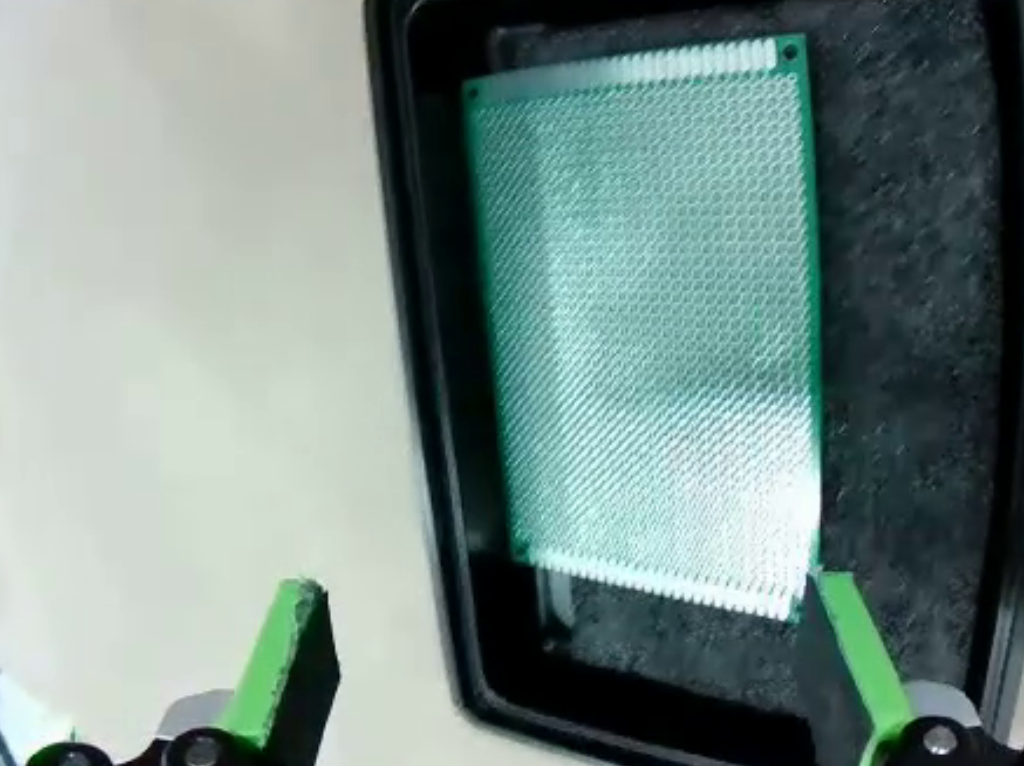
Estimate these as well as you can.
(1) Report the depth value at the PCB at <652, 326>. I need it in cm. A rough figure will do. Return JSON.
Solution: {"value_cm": 18}
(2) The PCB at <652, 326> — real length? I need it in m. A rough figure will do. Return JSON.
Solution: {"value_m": 0.12}
